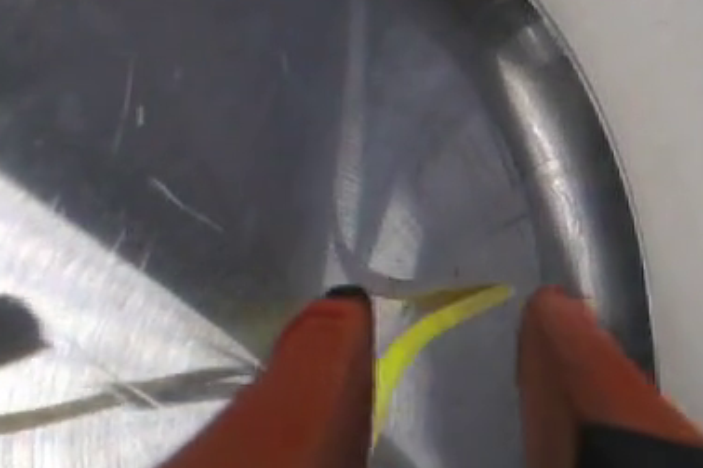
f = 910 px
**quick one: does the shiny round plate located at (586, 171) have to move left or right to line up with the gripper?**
Left.

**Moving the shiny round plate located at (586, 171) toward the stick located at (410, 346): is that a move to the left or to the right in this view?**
Left.

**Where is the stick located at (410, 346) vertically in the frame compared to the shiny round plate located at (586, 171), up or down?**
Down.

